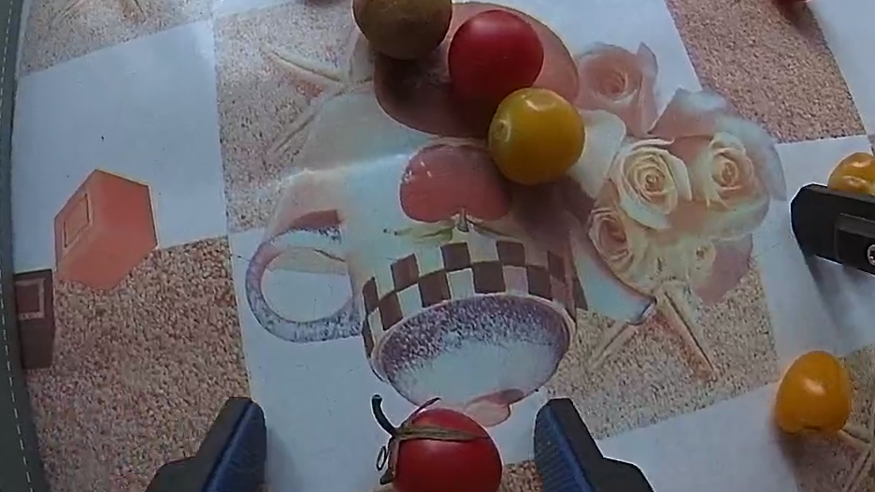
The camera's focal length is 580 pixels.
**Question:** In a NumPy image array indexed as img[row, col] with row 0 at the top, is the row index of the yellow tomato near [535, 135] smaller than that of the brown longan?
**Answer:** no

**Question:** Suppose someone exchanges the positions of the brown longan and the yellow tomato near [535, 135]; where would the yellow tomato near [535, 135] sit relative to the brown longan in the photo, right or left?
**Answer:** left

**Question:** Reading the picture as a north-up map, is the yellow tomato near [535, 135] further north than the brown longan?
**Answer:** no

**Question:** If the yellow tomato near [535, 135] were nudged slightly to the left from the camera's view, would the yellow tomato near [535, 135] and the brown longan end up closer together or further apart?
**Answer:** closer together

